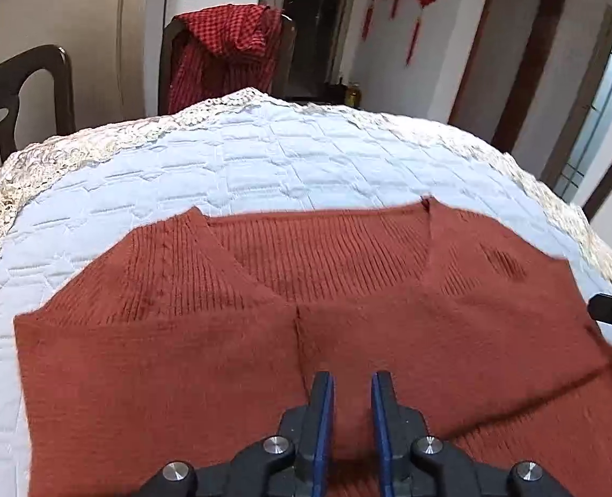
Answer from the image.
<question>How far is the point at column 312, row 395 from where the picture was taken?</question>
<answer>0.098 metres</answer>
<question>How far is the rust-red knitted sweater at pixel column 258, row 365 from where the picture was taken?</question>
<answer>0.142 metres</answer>
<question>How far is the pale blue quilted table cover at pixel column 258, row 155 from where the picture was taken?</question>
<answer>0.319 metres</answer>
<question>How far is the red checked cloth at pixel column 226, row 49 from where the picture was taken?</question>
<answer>0.739 metres</answer>
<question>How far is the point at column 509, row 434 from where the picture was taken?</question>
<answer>0.118 metres</answer>
